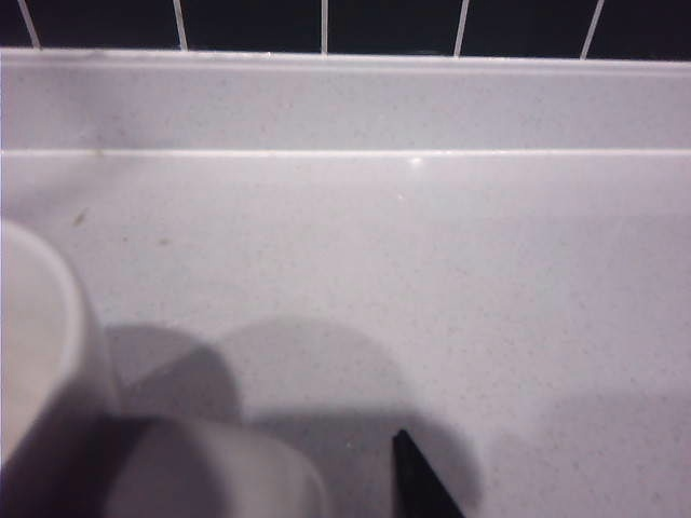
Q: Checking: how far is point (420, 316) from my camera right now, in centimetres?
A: ~20.6 cm
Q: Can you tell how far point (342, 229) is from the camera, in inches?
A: ~9.8 in
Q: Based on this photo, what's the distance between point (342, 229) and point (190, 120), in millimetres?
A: ~114 mm
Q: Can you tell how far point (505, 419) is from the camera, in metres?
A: ~0.171 m
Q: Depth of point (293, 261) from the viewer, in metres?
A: ~0.229 m
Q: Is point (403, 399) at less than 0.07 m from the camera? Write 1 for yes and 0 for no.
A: 0
